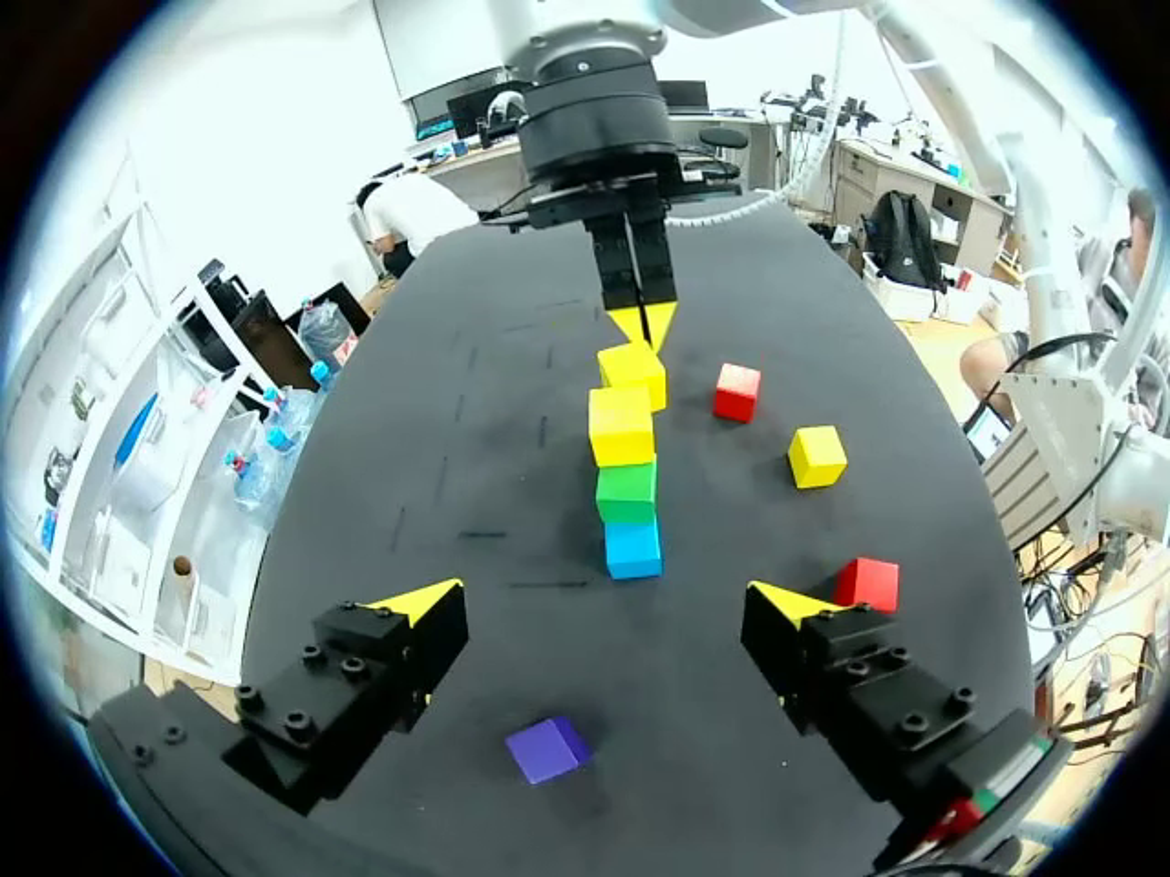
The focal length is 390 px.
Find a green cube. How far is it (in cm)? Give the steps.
Pixel: (627, 488)
Endpoints: (596, 491), (655, 491)
Apparent span = 655 - 596 = 59 px
Actual span: about 3.0 cm
Depth = focal length * actual span / apparent span = 390 * 3.0 / 59 = 19.8 cm
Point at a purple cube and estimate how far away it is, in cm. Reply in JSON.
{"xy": [551, 750], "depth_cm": 14.7}
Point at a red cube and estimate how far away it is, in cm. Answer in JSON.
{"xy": [737, 391], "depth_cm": 26.0}
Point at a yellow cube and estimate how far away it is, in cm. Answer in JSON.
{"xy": [818, 461], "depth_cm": 21.8}
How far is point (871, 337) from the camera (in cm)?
31.9
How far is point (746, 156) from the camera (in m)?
2.049
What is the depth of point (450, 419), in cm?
32.9
